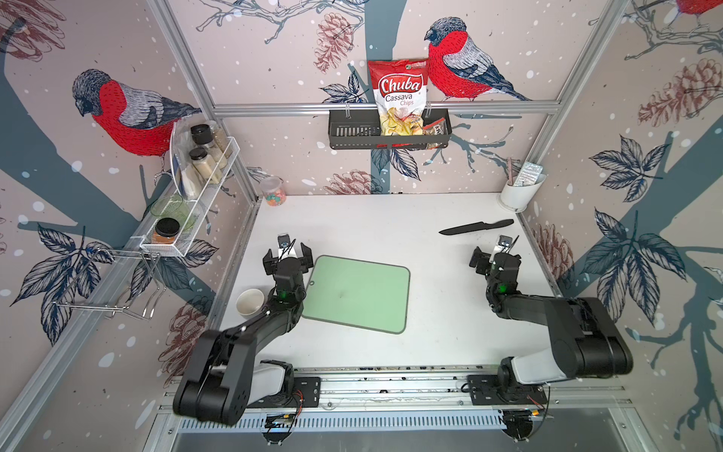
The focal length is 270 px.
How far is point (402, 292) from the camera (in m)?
0.937
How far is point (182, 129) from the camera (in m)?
0.702
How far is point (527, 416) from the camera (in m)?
0.705
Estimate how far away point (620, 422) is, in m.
0.701
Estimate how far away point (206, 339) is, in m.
0.451
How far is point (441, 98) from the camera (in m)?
0.965
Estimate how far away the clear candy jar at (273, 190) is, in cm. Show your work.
Real size ≈ 13.5 cm
Opposite edges: (270, 175), (276, 206)
Apparent size = √((276 - 270)² + (206 - 175)²) = 32 px
Depth = focal length × real size / apparent size = 270 × 13.5 / 32 = 113.9 cm
